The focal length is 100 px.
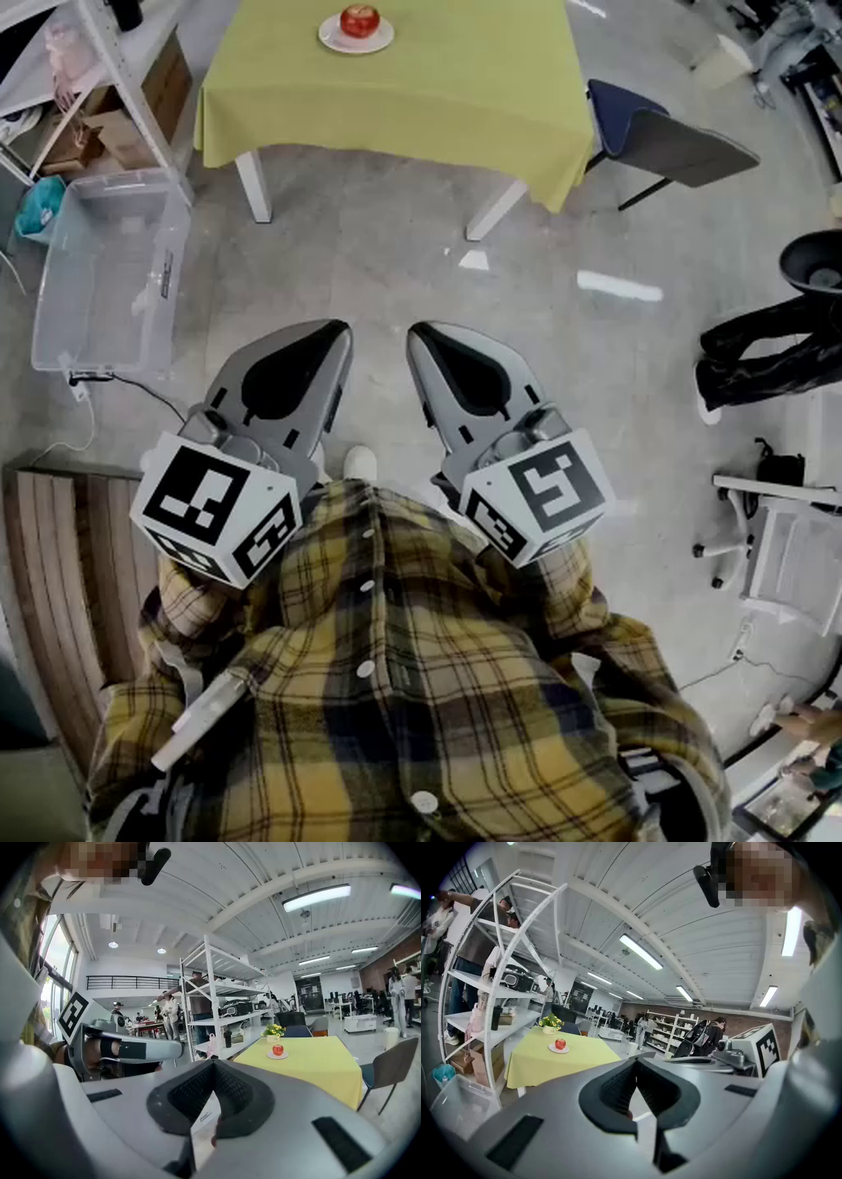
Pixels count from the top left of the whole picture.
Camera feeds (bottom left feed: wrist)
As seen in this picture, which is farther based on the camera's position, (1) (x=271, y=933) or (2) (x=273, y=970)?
(2) (x=273, y=970)

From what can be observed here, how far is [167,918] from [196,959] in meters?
1.031

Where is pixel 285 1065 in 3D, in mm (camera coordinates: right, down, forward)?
(459, 338, 510)

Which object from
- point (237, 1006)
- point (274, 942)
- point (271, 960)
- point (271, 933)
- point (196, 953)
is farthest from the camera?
point (271, 960)

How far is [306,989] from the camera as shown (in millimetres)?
4388

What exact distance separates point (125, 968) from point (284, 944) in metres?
7.333

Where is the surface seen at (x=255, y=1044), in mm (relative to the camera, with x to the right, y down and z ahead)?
(444, 341, 957)

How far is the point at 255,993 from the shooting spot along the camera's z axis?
207.5cm

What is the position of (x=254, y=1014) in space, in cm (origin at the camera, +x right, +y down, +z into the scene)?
(71.0, 6.2, 159.5)

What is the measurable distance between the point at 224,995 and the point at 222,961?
784mm

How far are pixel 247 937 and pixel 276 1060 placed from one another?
2947 mm

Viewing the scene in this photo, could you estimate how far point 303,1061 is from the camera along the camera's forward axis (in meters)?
0.481

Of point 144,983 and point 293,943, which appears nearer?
point 293,943

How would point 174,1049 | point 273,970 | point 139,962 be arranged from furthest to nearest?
point 139,962
point 273,970
point 174,1049

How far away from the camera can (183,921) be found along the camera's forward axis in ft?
5.008

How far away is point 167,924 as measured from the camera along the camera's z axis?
1.480 metres

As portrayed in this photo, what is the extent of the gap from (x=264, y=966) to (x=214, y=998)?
456.1 cm

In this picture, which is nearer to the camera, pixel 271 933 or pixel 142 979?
pixel 271 933

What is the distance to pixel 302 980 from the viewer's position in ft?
14.649

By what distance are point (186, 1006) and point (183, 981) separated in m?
0.362

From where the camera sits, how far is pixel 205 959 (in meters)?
1.359

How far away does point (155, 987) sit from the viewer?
6122 mm

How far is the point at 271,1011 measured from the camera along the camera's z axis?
232.5 cm
